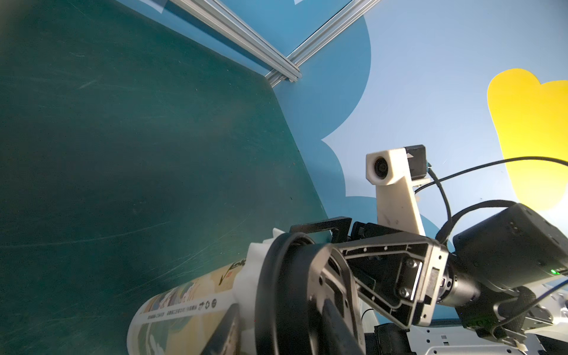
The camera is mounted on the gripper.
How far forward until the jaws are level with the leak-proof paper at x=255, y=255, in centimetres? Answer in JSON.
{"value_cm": 1.5}
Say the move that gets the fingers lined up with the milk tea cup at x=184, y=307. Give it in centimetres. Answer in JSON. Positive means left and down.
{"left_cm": 6.0, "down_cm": 2.9}
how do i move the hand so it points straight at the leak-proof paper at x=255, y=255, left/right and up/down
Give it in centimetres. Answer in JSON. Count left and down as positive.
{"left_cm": 1.4, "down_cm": -1.2}
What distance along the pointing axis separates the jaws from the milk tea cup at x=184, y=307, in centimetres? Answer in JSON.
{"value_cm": 1.5}
